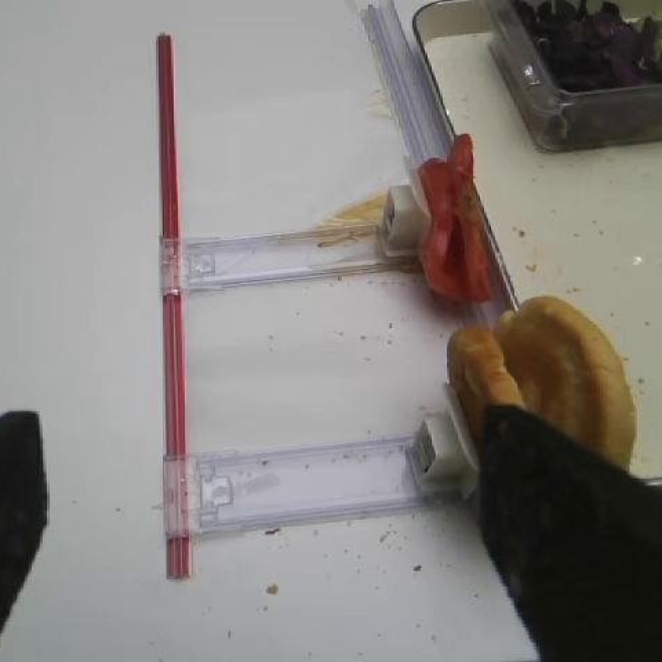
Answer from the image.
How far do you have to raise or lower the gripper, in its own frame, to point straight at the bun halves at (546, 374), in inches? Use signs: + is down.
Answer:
2.4
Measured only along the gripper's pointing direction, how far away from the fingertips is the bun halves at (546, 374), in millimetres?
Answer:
148
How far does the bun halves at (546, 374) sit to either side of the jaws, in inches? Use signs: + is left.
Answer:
-4.7
